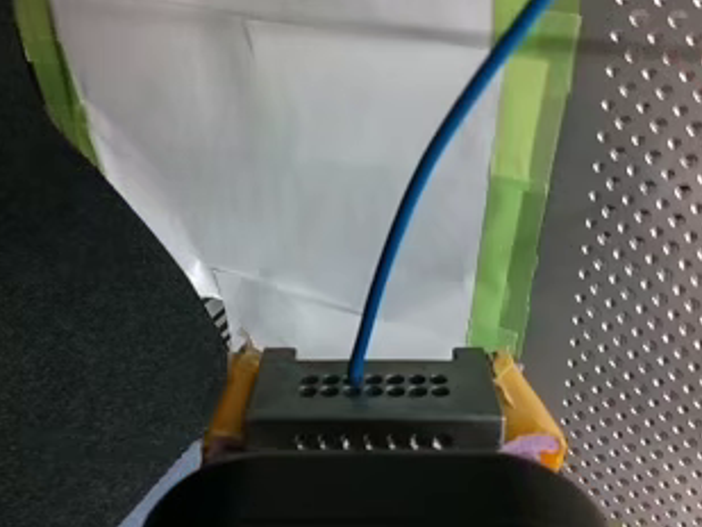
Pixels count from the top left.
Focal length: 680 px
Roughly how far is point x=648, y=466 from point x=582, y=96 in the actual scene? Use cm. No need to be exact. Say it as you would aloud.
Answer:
thirty centimetres
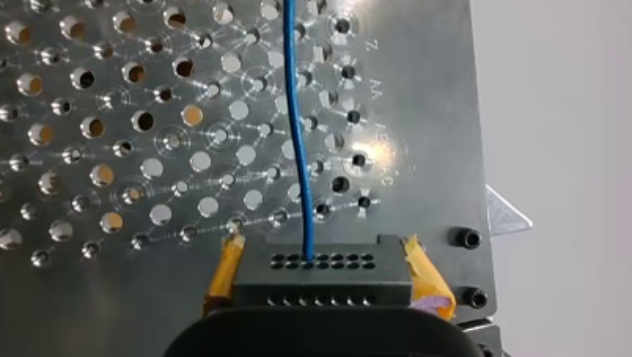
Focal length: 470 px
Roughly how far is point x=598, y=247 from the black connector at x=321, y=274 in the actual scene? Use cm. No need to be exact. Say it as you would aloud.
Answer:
twenty-three centimetres
